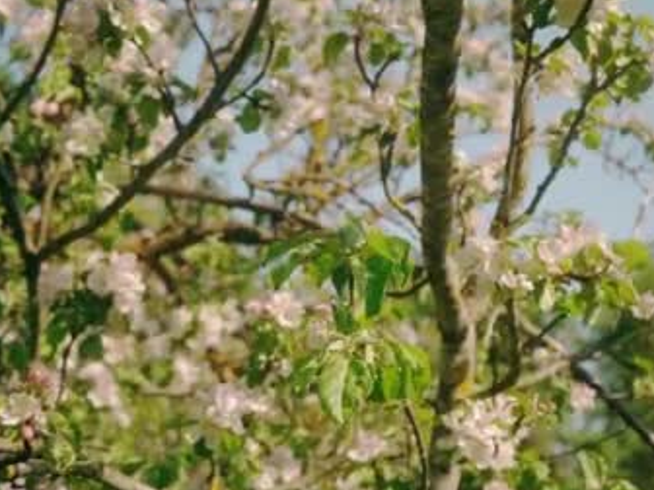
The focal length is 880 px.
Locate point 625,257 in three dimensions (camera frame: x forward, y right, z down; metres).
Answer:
(2.28, 0.77, 0.03)

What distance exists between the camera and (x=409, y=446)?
351cm

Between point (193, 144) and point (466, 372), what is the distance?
9.61 ft

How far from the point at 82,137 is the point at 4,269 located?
1014 millimetres

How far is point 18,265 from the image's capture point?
465 cm

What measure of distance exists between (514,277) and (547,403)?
78cm

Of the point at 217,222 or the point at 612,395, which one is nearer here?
the point at 612,395

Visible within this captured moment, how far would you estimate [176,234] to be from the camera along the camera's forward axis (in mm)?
5186

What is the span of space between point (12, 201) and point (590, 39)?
246 centimetres

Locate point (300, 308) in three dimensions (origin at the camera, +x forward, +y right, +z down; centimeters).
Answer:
(305, -9, 22)

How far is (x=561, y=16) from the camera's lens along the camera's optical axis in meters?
2.17

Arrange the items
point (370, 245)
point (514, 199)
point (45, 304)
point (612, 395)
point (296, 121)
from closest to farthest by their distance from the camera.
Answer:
point (370, 245), point (514, 199), point (45, 304), point (612, 395), point (296, 121)

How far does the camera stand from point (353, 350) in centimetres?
182

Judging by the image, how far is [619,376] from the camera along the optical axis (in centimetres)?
1925

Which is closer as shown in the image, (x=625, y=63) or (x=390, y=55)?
(x=625, y=63)

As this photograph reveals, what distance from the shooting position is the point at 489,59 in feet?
21.5

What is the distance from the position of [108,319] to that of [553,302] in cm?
188

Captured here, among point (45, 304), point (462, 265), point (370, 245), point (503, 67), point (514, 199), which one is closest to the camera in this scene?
point (370, 245)

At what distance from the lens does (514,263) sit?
89.5 inches

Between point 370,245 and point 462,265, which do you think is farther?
point 462,265

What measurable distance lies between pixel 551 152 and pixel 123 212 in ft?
7.25

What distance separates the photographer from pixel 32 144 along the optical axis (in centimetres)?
397

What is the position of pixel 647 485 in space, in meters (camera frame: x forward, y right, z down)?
(20.73, 7.46, 5.60)
